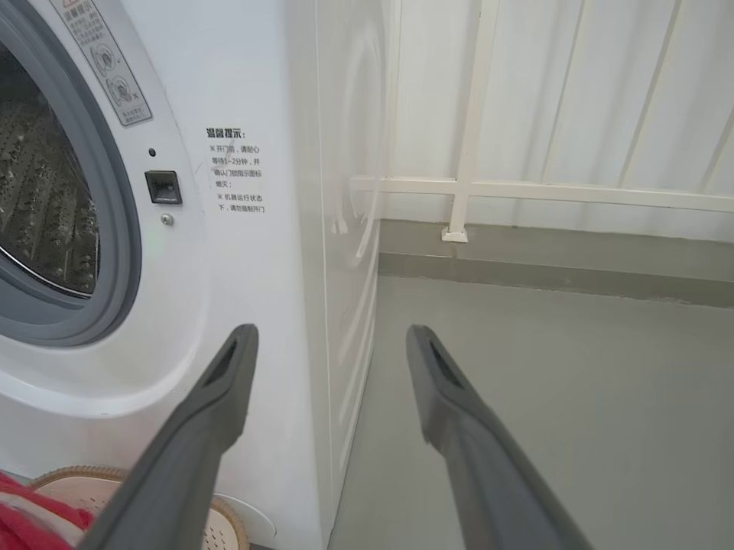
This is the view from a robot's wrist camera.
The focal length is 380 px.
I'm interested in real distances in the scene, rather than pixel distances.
Prompt: need distance the spot at (x=245, y=167) to the spot at (x=672, y=80)
Response: The segment joining the spot at (x=245, y=167) and the spot at (x=672, y=80) has a length of 49.8 inches.

Prompt: Please compute the straight-line distance between the spot at (x=544, y=89) and the spot at (x=507, y=380).
Response: Going straight from the spot at (x=544, y=89) to the spot at (x=507, y=380) covers 32.6 inches.

Prompt: Along the viewing direction, how far away is the spot at (x=245, y=167)?
Response: From where the picture was taken, the spot at (x=245, y=167) is about 8.2 inches away.

Prompt: please estimate depth for the spot at (x=283, y=186)
Response: The spot at (x=283, y=186) is at a depth of 8.3 inches.

